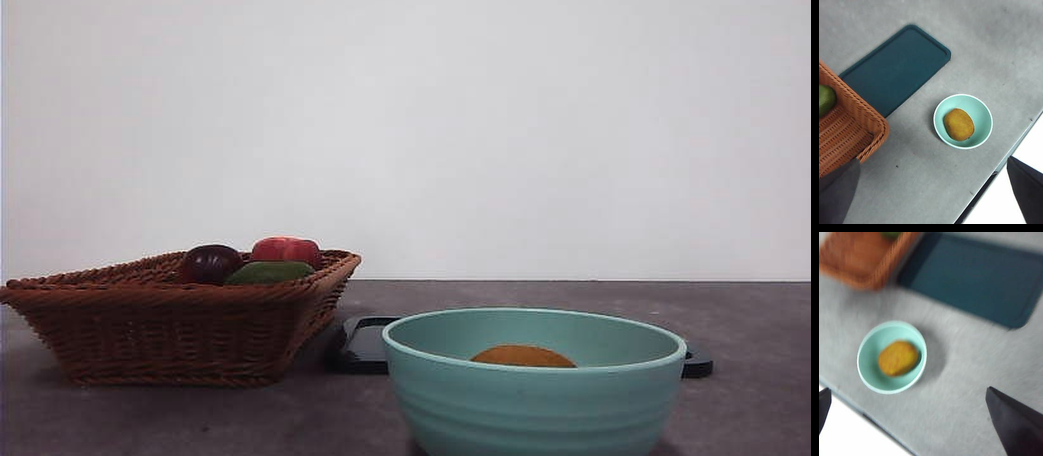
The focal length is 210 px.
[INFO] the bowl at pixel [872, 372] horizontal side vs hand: Left
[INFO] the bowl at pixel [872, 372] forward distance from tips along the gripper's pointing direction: 22.6 cm
